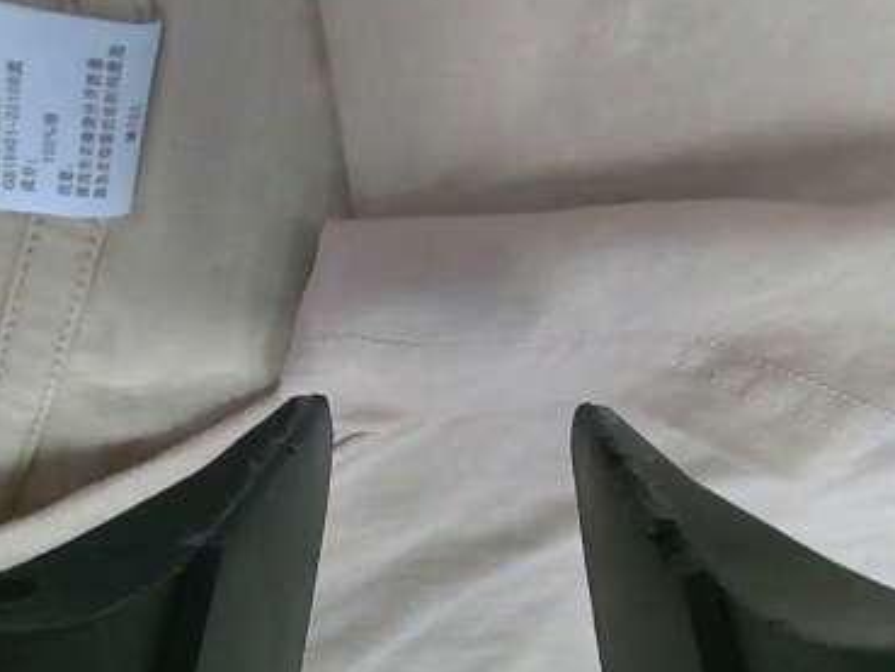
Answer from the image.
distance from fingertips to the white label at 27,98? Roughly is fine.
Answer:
approximately 0.08 meters
